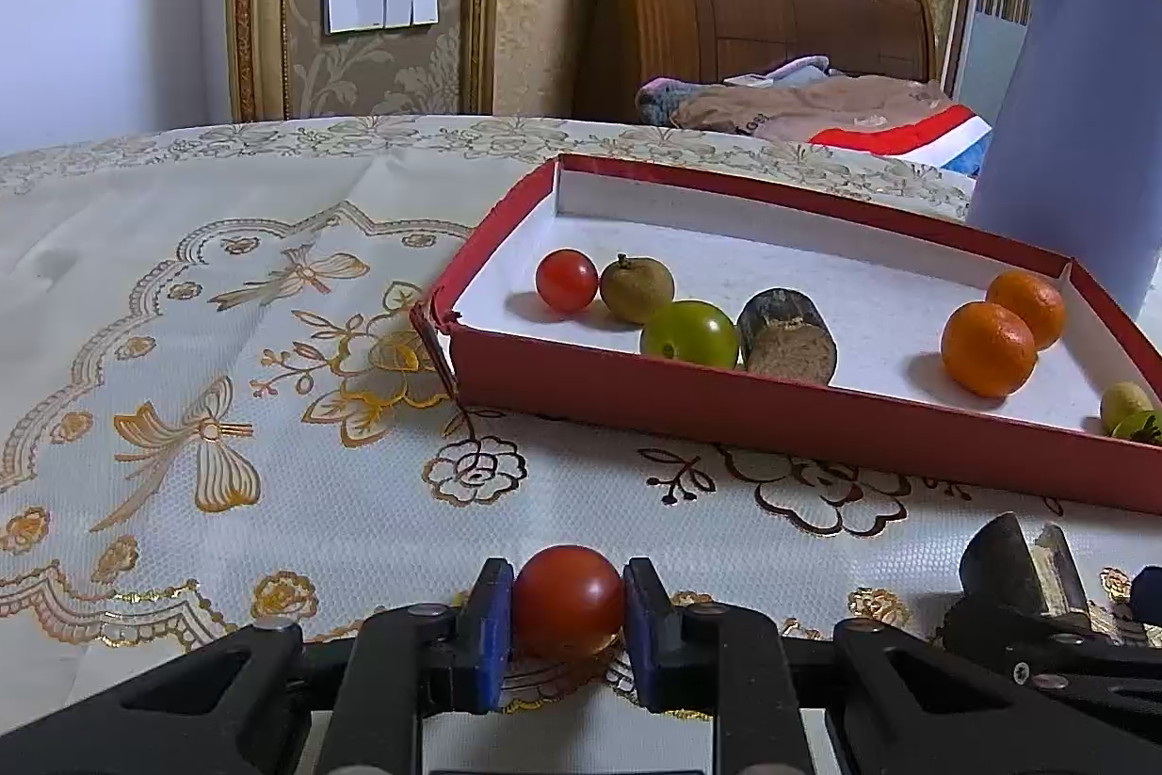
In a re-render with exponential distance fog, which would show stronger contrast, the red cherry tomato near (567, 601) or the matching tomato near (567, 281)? the red cherry tomato
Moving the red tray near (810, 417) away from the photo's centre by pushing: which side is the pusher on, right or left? left
